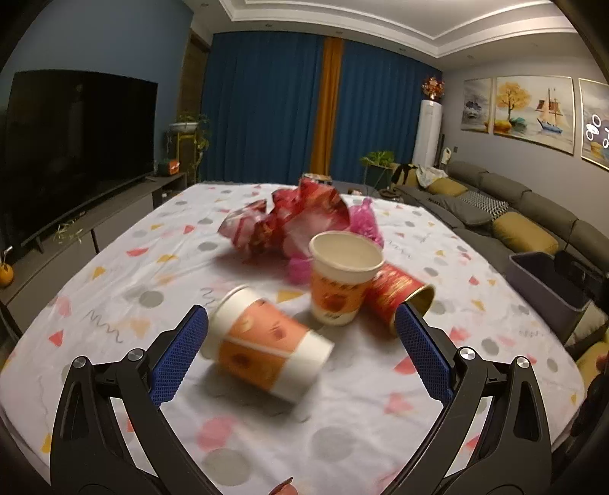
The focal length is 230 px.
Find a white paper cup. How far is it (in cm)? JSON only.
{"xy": [335, 299], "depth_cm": 21.1}
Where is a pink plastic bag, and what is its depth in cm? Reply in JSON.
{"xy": [364, 225], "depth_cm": 36.3}
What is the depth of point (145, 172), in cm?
156.7
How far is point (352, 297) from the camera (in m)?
0.208
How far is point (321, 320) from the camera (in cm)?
23.2
